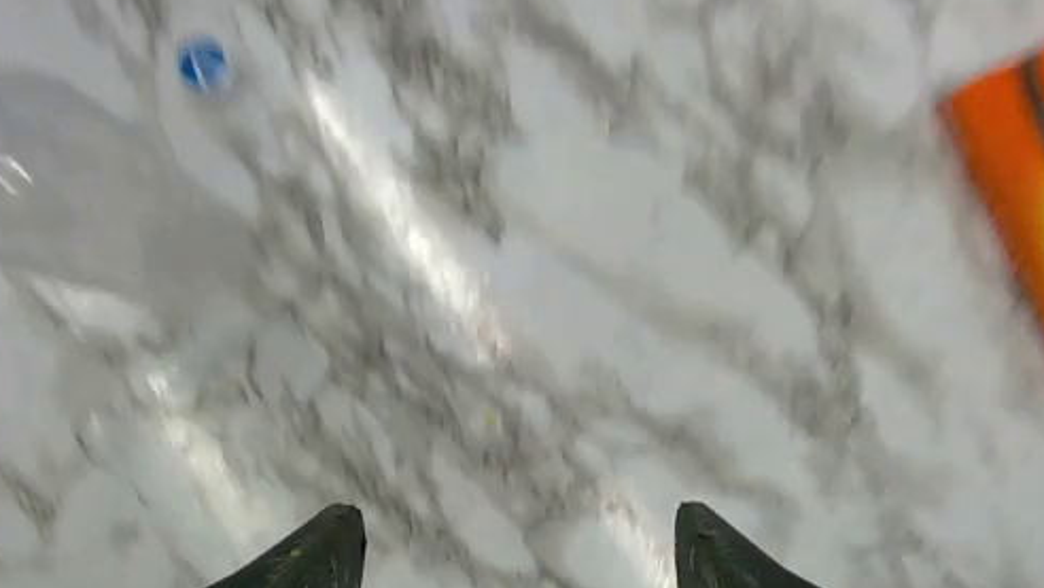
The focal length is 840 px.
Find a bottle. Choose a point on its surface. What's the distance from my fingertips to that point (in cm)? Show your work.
Where the fingertips would meet: pixel (516, 522), depth ≈ 14.9 cm
Bottle: pixel (28, 173), depth ≈ 42.0 cm
Ahead = object depth − fingertip depth = 42.0 − 14.9 = 27.1 cm
Right of the fingertips ≈ -26.0 cm
Down from the fingertips ≈ -14.1 cm
Total distance = √(ahead² + right² + down²) = √(27.1² + (-26.0)² + (-14.1)²) = 40.1 cm
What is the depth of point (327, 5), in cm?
42.6
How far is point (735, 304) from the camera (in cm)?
42.4
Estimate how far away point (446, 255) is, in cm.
42.2
